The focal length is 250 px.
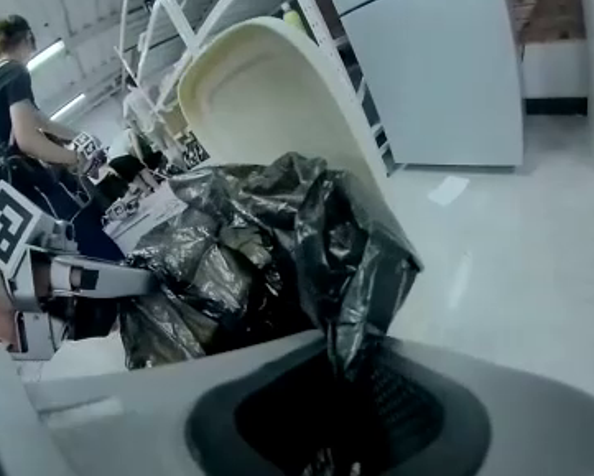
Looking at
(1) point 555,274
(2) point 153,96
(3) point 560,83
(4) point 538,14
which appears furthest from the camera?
(2) point 153,96

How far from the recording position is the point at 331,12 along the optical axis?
114.3 cm

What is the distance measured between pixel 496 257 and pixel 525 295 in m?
0.136

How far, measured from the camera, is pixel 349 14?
0.620 meters

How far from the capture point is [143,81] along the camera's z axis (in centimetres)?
266.6

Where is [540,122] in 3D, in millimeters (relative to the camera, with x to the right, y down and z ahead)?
(1098, -510, 729)

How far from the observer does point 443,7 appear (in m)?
0.429

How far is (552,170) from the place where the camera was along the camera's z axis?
0.566m

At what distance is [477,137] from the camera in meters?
0.651

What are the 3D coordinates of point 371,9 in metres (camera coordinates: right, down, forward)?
(0.205, -0.713, 0.564)

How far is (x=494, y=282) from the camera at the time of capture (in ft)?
1.668

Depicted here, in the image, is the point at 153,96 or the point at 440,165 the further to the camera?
the point at 153,96

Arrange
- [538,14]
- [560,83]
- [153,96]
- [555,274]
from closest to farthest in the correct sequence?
[555,274]
[538,14]
[560,83]
[153,96]

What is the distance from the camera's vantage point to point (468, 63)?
1.648 feet

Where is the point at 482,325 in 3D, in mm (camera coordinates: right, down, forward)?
(422, 217, 472)

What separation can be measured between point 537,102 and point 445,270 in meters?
1.039

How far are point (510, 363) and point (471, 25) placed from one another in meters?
0.847

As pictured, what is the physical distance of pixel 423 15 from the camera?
0.482 meters

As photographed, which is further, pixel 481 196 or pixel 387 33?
pixel 481 196

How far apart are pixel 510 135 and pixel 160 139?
3.844m

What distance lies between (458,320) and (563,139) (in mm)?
900

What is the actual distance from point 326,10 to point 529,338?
71.59 inches
